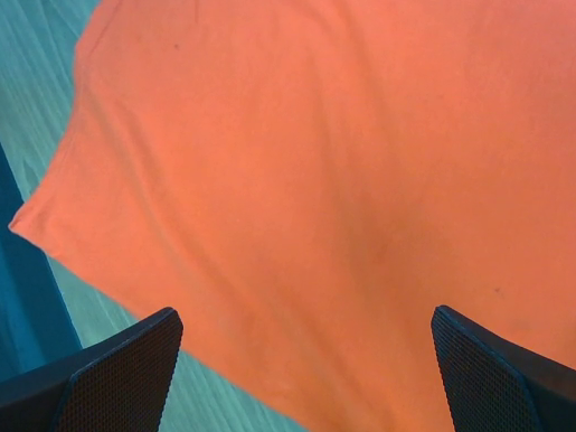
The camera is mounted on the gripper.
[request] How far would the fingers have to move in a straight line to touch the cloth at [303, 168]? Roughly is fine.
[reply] 17cm
